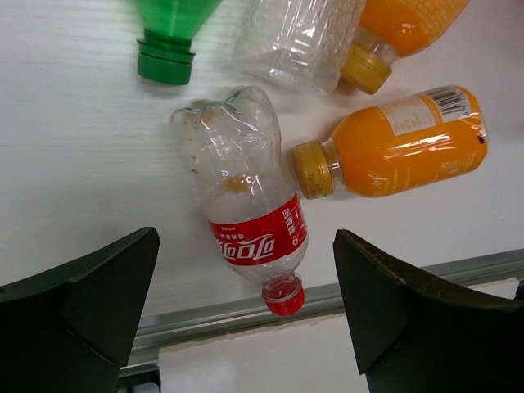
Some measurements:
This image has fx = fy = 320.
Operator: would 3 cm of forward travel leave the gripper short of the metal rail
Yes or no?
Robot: No
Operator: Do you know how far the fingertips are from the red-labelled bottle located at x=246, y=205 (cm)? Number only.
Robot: 3.3
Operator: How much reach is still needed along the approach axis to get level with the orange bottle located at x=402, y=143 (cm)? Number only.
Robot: 6.9
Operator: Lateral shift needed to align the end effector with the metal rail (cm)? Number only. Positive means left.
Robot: 3.0
